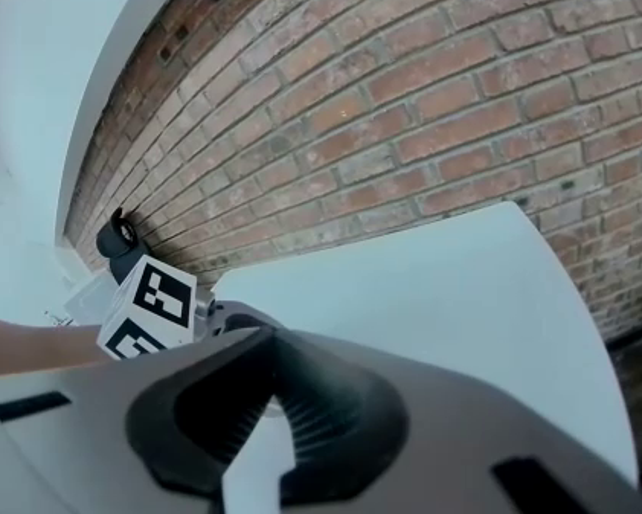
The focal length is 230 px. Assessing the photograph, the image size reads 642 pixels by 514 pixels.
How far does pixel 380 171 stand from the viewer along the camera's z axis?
1.368ft

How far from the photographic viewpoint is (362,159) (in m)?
0.41

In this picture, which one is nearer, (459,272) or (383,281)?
(459,272)

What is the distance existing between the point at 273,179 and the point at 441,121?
354 mm

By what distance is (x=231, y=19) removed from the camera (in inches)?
10.82

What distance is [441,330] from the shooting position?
0.28 meters

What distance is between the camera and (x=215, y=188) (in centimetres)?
54.5

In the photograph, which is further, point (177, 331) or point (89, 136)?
point (89, 136)

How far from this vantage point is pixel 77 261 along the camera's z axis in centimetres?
141.8

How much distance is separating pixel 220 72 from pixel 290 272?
0.49m

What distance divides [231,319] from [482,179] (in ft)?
1.53

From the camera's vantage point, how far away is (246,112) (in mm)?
399

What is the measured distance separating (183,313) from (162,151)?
58.4cm

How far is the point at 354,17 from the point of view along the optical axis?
25.3 cm

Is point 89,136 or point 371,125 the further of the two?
point 89,136

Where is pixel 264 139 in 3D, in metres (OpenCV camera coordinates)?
(-0.115, -0.245, 0.430)

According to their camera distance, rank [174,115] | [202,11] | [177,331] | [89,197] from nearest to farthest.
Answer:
[177,331] < [202,11] < [174,115] < [89,197]

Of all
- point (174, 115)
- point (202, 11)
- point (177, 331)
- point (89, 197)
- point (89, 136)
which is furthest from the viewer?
point (89, 197)

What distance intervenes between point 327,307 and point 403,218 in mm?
235

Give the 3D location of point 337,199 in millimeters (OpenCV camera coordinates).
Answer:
(37, -121, 477)

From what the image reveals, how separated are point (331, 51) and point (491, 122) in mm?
297

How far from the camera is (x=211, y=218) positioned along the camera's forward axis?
2.032ft

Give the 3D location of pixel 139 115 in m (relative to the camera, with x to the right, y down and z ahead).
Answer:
(-0.509, -0.390, 0.450)
